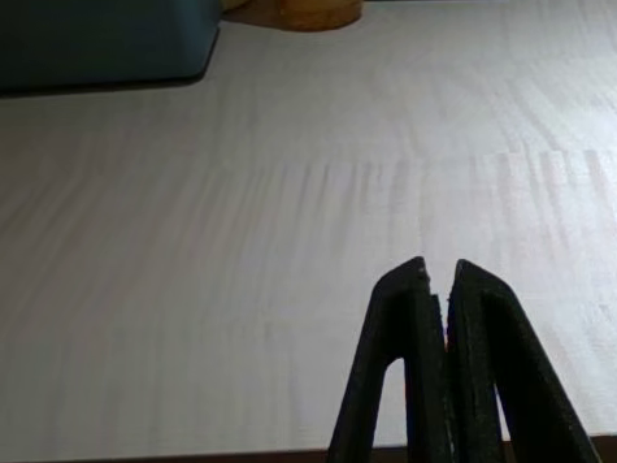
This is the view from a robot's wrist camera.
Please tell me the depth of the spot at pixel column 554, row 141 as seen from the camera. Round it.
Looks like 45 centimeters.
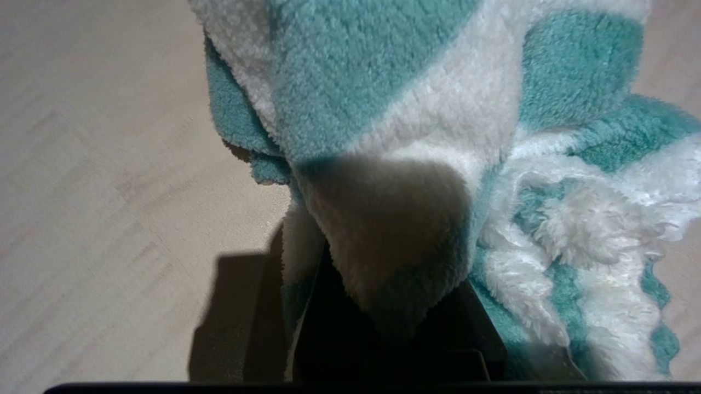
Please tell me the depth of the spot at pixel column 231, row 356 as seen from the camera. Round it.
Looks like 11 centimeters.
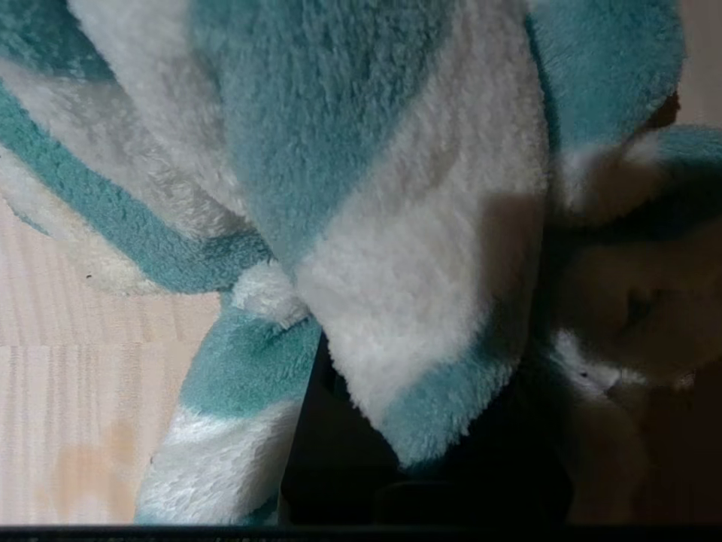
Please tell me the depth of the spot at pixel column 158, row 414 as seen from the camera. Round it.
Looks like 17 centimeters.
